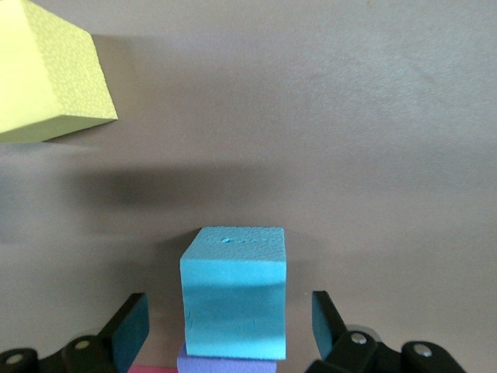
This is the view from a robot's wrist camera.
### Do you know how far the fingertips are from the light blue block at (234, 291) in cm?
Roughly 0.4 centimetres

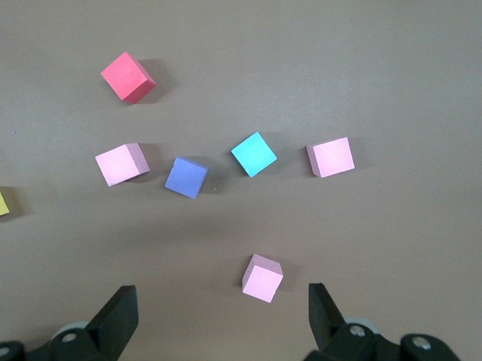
### Do you know how far the fingertips are from the loose pink block at (263, 278) in cm?
Roughly 41.0 centimetres

